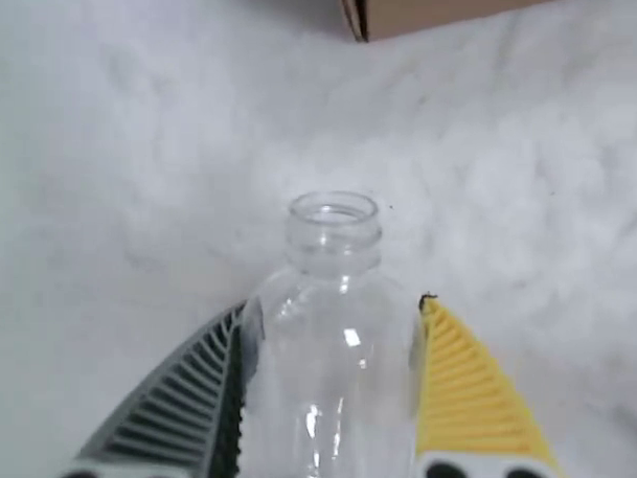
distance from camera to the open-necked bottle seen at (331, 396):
14 centimetres.
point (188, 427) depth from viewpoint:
9 centimetres.
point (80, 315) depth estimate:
16 centimetres.
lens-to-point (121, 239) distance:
16 centimetres.
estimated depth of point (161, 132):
15 centimetres.
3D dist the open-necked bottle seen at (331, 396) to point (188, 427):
6 centimetres.
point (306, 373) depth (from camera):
14 centimetres.
